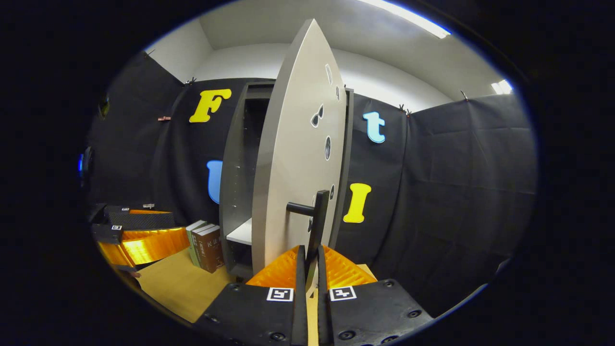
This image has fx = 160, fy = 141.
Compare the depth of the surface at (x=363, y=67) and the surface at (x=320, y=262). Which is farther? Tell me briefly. The surface at (x=363, y=67) is further.
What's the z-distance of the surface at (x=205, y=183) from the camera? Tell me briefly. Estimated at 822 mm.
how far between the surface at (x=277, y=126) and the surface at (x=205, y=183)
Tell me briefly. approx 956 mm
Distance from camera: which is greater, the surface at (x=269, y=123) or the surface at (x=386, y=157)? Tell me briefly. Probably the surface at (x=386, y=157).
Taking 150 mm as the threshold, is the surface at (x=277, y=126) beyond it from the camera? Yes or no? No.
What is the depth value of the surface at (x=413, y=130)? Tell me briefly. It's 903 mm away.
